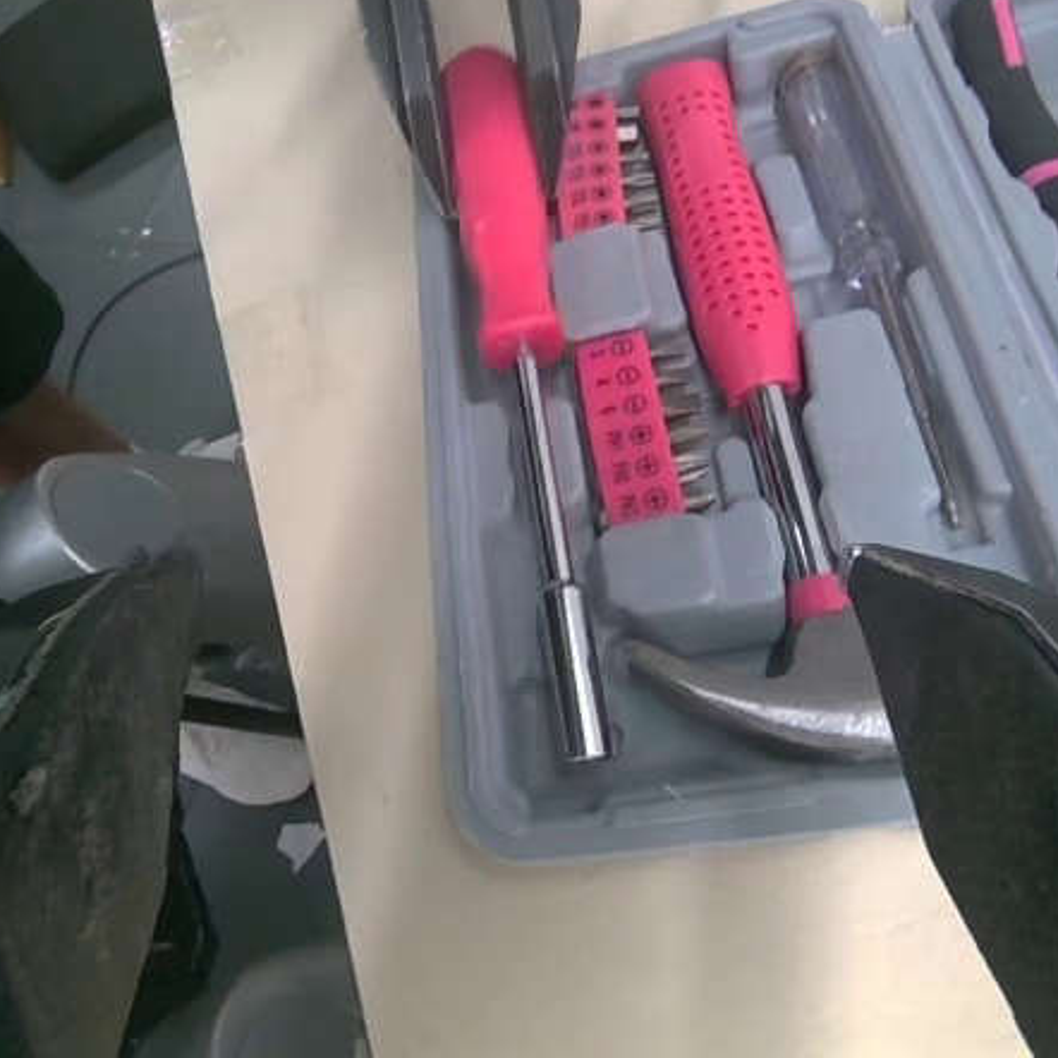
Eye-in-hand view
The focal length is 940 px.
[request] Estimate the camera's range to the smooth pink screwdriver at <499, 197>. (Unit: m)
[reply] ~0.220 m
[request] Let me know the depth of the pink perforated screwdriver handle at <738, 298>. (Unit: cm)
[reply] ~20.1 cm
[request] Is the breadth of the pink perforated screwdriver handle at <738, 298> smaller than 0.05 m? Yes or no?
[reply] Yes
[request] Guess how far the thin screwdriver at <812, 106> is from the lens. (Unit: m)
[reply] ~0.226 m
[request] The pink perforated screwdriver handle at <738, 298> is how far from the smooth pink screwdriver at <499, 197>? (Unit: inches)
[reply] ~2.4 in
